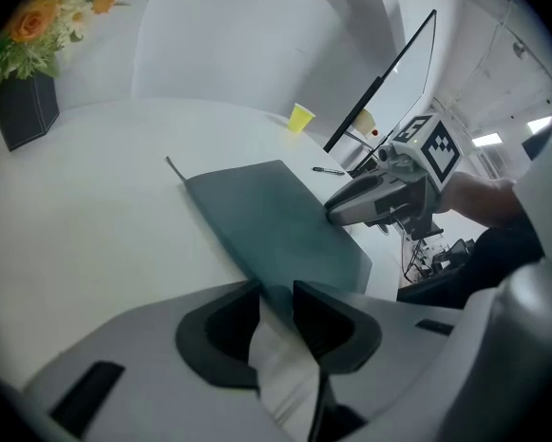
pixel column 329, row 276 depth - 14.2 cm
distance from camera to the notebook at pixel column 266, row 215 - 14.7 cm
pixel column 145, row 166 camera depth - 12.2 cm
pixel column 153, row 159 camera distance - 13.2 cm
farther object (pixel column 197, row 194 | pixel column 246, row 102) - Pixel column 246, row 102
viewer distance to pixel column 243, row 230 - 13.2 cm
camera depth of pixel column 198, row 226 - 12.3 cm
